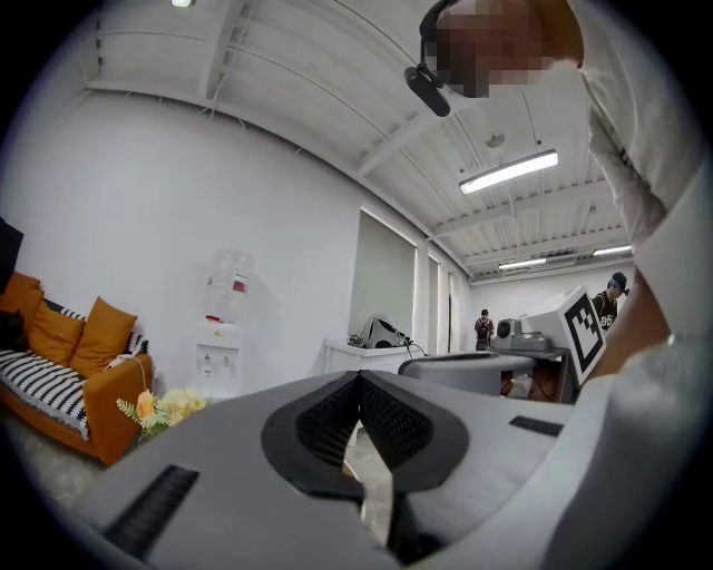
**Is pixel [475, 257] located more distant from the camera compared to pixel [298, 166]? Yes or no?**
Yes.

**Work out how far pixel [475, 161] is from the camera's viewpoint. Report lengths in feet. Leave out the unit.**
5.2

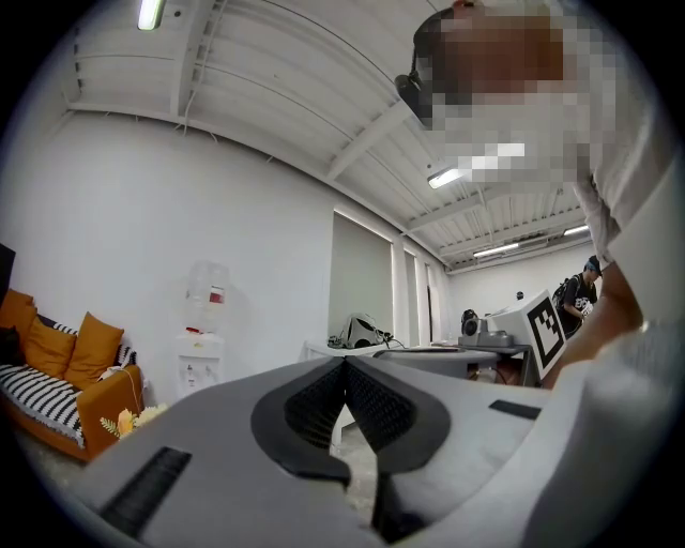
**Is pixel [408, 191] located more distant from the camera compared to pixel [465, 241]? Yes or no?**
No.

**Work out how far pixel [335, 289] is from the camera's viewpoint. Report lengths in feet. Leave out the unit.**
6.6

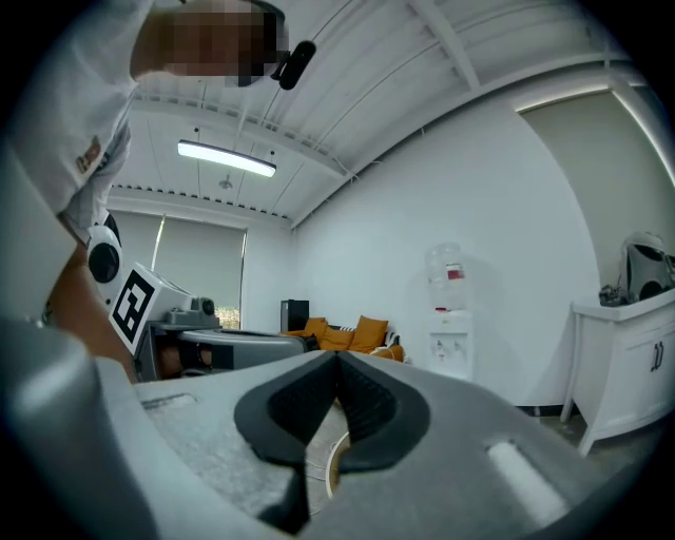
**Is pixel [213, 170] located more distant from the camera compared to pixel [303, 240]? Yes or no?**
No.

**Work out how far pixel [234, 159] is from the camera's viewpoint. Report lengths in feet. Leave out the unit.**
4.5

